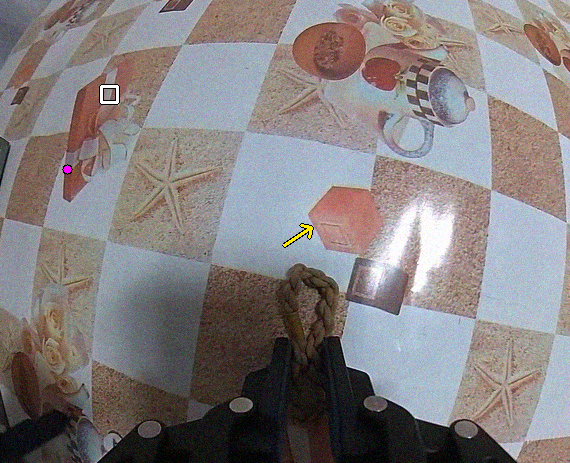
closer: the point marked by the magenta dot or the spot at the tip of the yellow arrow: spot at the tip of the yellow arrow
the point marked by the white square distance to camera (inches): 6
